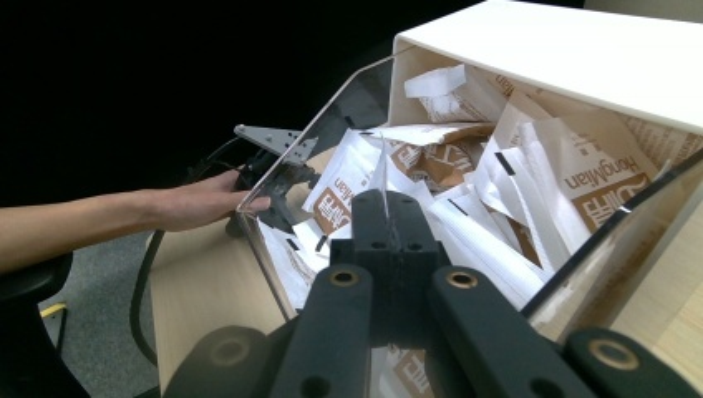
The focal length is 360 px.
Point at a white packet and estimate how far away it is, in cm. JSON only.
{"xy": [453, 90], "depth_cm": 16.5}
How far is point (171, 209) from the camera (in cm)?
37.9
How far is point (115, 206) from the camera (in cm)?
37.7
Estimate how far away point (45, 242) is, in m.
0.37
